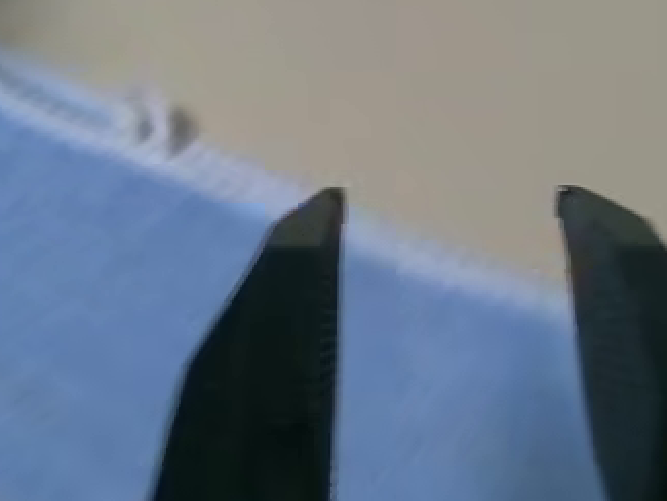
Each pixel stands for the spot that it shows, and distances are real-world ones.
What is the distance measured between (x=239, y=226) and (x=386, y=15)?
0.305ft

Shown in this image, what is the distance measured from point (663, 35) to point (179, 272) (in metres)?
0.171

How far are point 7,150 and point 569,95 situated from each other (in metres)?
0.190

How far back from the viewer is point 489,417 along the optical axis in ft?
0.705

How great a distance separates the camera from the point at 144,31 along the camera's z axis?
0.985ft

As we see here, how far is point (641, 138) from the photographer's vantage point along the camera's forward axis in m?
0.238

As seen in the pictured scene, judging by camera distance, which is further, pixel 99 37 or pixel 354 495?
pixel 99 37

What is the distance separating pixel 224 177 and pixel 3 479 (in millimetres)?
106

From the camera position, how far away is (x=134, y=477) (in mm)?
226

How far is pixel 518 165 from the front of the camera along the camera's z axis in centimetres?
24.4

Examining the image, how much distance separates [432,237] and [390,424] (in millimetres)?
55

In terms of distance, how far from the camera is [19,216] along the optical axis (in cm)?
27.0

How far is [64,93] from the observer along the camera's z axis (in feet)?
0.958

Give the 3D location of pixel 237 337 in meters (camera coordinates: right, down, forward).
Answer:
(-0.011, 0.010, 0.094)

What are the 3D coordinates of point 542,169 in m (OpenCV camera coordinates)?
(0.064, -0.025, 0.241)

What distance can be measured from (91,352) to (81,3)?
147 mm

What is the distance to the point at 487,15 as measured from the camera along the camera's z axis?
26.9 cm

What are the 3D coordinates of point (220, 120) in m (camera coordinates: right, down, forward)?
(-0.038, -0.045, 0.274)

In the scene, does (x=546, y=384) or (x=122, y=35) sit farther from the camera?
(x=122, y=35)

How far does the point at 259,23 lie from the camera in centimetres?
29.0
